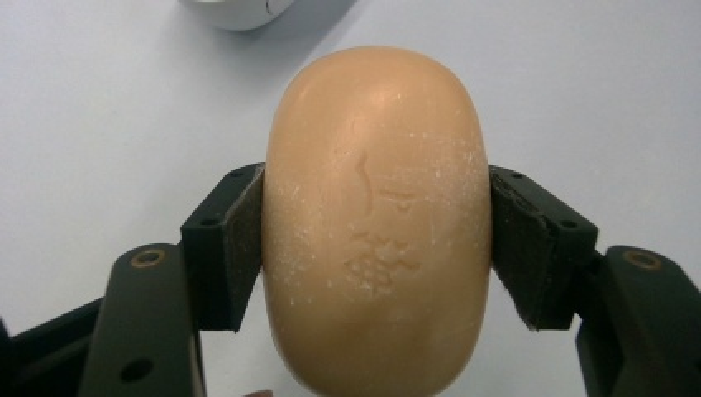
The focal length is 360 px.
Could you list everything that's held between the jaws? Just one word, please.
Soap
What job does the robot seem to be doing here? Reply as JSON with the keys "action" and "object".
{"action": "gripping", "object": "bar of soap"}
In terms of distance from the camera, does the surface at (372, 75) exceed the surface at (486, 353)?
nope
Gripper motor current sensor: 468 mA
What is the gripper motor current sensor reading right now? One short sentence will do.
The gripper motor current sensor reads 468 mA.
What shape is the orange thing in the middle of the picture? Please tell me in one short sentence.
It is a rounded, elongated oval.
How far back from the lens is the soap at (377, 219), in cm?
7.6 centimeters
